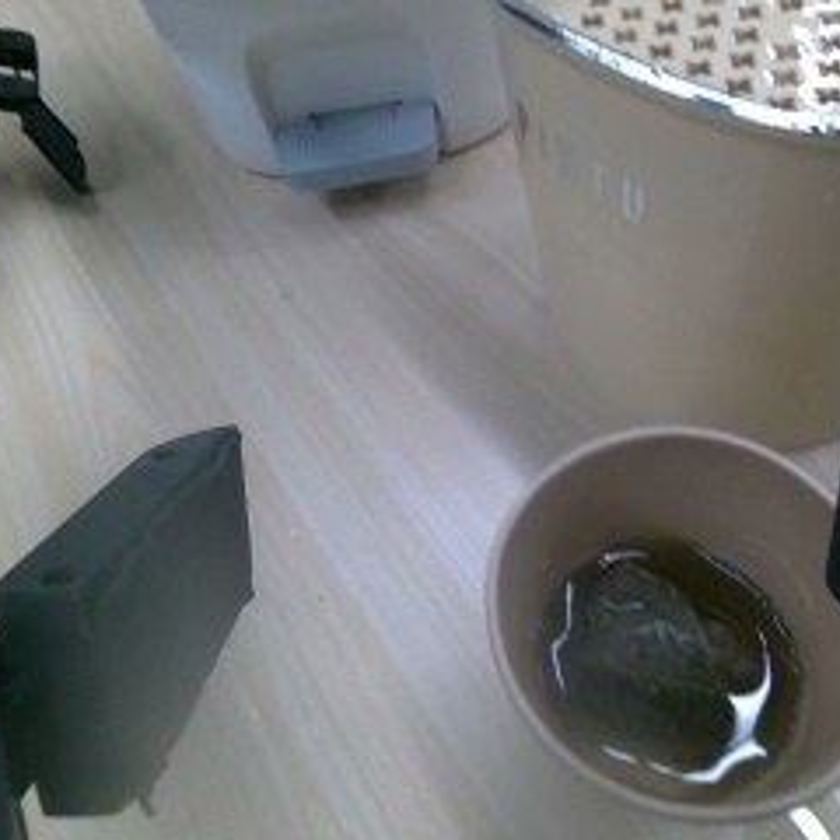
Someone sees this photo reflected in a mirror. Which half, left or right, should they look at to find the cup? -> left
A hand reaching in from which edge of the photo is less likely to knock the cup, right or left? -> left
